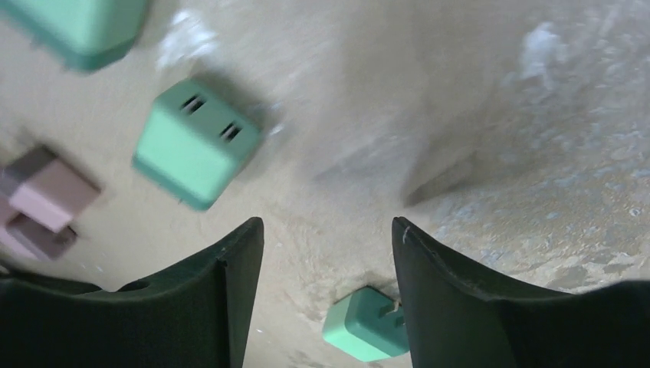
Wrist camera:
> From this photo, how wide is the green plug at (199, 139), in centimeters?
about 3.9 centimeters
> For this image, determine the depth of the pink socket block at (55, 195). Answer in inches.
about 7.9 inches
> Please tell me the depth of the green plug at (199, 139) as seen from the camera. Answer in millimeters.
about 128 millimeters
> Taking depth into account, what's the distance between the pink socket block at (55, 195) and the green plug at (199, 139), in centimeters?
about 13.9 centimeters
